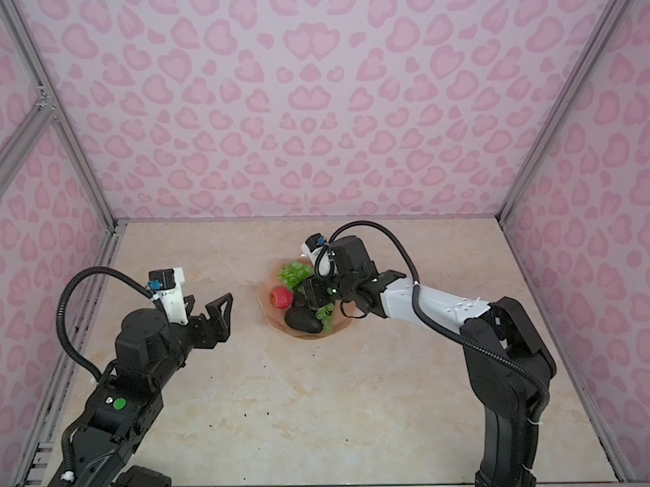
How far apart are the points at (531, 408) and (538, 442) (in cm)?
6.4
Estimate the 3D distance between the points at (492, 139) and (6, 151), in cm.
112.0
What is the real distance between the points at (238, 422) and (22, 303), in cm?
53.1
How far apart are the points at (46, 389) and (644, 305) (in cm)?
128.5
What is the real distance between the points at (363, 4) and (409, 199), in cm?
55.5
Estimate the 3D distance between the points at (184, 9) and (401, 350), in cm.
88.0
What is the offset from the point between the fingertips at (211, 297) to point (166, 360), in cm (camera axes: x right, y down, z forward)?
-3.1, 7.0, -17.4
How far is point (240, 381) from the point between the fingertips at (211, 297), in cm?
26.8
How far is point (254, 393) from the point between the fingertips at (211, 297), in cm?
27.9
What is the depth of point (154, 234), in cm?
121.3
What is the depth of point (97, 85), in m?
0.95
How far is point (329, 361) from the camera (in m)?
0.94
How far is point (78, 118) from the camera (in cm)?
101.4
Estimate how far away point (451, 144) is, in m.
1.08
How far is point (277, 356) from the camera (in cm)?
95.6
